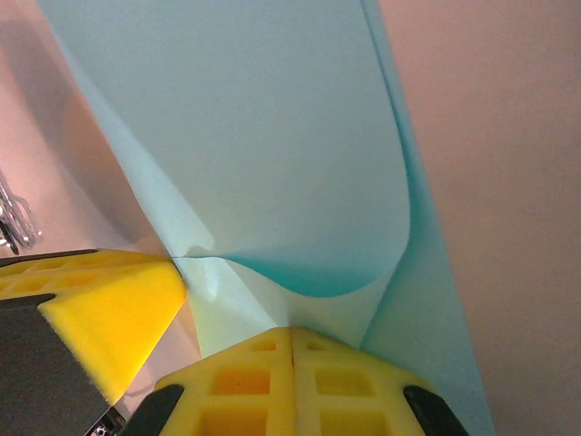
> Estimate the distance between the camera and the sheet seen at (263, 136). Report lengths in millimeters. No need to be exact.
74 millimeters
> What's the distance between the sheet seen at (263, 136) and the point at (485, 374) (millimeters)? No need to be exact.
60 millimeters
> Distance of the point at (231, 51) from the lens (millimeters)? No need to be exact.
69 millimeters
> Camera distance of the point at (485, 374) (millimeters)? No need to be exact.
60 millimeters
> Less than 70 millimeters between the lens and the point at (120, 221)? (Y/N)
N
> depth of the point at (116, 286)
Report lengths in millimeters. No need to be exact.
103 millimeters
